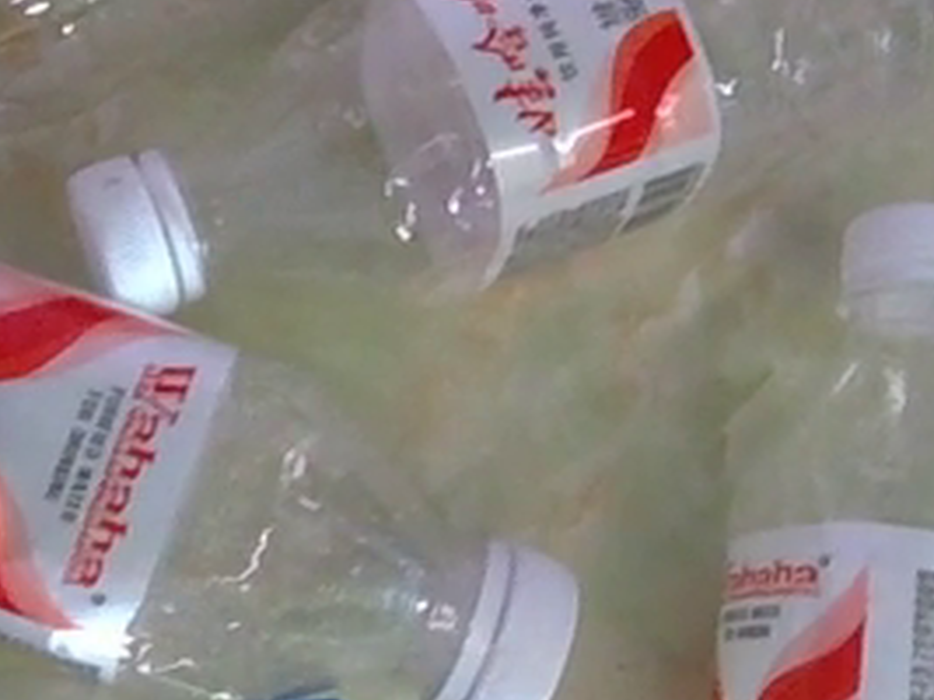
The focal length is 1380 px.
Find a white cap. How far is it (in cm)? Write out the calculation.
Pixel: (519, 635)
Opposite edges: (471, 623), (563, 656)
Span in pixels = √((563 - 471)² + (656 - 623)²) = 98 px
Physical span ≈ 1.7 cm
Distance from the camera = focal length · physical span / span in pixels = 1380 · 1.7 / 98 = 23.9 cm
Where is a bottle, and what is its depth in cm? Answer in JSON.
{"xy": [505, 110], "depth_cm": 25.3}
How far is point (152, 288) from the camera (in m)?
0.257
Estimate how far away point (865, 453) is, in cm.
26.4
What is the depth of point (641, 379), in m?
0.307
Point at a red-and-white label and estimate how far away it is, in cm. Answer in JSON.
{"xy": [54, 418], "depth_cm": 22.5}
